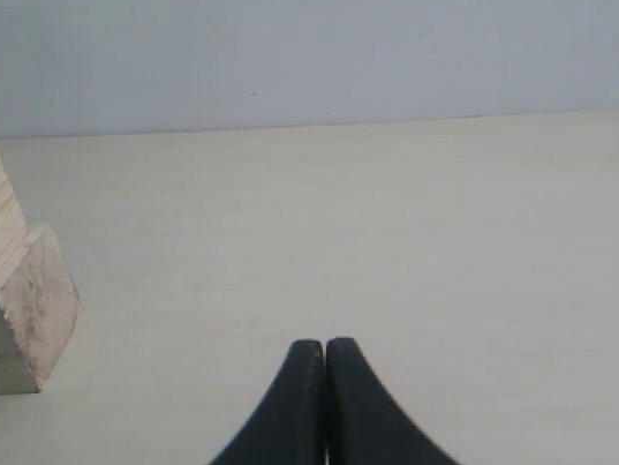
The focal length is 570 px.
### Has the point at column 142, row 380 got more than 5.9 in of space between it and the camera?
yes

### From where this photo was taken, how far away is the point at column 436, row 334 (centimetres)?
38.2 cm

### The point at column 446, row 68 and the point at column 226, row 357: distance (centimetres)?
44.1 cm

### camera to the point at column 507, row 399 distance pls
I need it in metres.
0.334 m

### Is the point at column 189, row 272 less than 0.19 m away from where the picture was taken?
no

